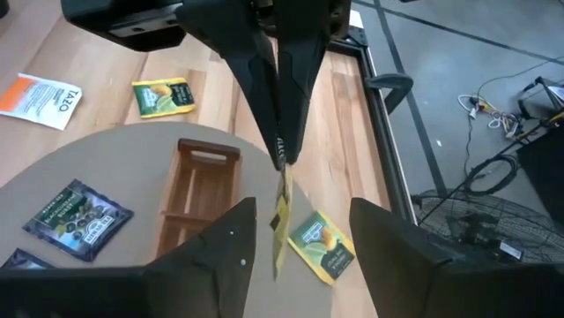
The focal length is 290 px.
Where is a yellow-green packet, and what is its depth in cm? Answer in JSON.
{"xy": [163, 95], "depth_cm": 40.8}
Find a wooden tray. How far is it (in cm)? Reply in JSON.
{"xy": [200, 194], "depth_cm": 34.8}
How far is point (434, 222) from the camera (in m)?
1.173
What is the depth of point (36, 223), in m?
0.288
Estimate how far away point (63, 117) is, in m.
0.352
